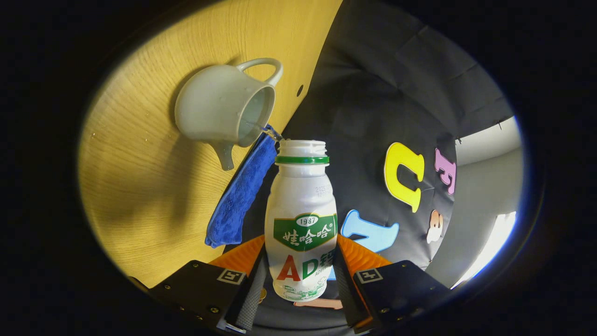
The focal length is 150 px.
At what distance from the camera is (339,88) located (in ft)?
1.881

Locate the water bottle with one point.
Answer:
(301, 220)

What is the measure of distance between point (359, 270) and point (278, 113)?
45.7 cm

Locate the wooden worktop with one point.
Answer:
[140,196]

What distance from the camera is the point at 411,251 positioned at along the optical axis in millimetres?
507

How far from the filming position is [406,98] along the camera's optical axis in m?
0.530

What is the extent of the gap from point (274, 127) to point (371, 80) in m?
0.543

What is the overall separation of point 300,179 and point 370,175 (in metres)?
0.539

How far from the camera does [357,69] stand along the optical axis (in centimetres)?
50.3

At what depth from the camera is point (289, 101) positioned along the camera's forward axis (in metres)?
0.472

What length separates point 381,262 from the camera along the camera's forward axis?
0.238 ft

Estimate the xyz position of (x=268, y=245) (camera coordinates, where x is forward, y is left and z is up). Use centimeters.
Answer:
(9.8, 2.3, -6.4)

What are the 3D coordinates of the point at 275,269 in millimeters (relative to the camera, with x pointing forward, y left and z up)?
(97, 20, -93)

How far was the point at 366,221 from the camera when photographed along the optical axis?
0.501m

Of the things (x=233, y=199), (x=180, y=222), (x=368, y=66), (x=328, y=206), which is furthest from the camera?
(x=368, y=66)

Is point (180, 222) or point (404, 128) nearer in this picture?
point (180, 222)

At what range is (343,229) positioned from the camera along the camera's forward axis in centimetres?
48.7

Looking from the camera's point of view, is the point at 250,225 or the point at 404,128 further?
the point at 404,128

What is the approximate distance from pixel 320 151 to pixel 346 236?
0.508 metres

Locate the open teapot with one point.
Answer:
[224,104]
